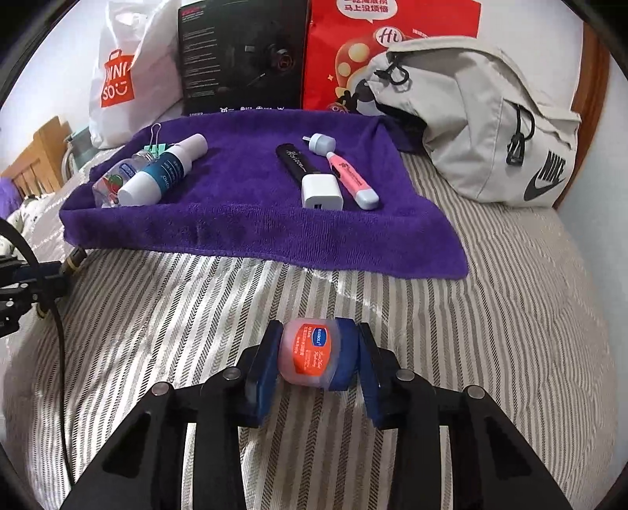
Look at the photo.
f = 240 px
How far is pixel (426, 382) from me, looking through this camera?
69 millimetres
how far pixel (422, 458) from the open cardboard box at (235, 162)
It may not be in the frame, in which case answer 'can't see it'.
can't see it
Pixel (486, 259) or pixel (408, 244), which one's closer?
Pixel (408, 244)
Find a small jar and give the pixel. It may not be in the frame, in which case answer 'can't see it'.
(316, 353)
